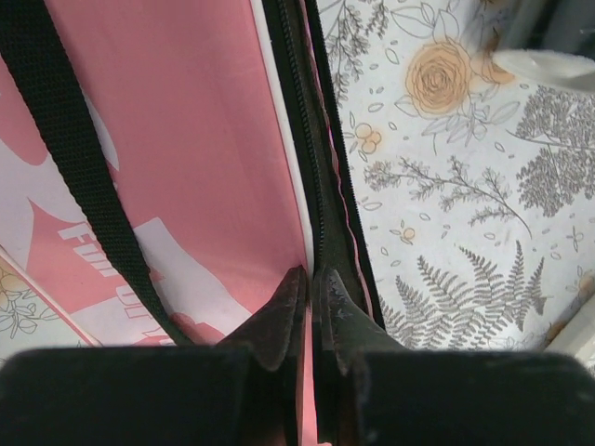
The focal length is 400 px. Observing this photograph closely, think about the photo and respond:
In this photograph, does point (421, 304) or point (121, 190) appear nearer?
point (121, 190)

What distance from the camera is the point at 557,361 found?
0.032 m

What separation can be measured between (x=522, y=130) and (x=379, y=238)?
11.0 centimetres

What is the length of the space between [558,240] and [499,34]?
0.147m

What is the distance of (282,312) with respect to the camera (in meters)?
0.097

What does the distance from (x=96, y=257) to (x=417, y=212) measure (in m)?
0.185

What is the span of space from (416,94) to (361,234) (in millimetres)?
87

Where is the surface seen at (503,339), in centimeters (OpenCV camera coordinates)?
(15.6, 8.9, 29.2)

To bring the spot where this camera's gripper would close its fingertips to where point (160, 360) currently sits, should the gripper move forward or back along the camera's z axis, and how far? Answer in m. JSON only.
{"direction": "back", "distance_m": 0.116}

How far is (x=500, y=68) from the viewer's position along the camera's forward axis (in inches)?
8.80

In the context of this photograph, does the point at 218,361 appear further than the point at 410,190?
No

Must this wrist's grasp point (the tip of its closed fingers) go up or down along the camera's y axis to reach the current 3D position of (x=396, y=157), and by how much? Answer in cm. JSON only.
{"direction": "up", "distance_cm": 5.9}

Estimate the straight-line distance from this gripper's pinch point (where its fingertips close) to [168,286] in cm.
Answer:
9.0

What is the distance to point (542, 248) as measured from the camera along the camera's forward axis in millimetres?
269

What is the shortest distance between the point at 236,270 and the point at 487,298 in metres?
0.195

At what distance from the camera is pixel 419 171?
237 mm

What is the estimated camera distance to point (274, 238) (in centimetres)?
15.3

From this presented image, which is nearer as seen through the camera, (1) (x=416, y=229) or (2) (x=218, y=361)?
(2) (x=218, y=361)

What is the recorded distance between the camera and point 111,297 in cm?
22.5

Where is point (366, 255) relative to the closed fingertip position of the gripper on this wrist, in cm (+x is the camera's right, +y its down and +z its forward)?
(3.7, 0.1, 10.1)

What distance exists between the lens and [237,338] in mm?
81

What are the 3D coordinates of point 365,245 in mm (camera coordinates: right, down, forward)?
(43, 14, 247)

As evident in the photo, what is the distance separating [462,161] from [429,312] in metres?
0.106

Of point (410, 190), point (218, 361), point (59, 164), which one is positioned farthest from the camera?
point (410, 190)

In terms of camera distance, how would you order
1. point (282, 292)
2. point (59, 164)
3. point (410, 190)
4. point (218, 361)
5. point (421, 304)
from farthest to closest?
1. point (421, 304)
2. point (410, 190)
3. point (59, 164)
4. point (282, 292)
5. point (218, 361)

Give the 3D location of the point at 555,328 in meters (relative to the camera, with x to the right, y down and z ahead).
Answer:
(0.201, 0.082, 0.296)

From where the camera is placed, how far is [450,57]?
0.713 feet
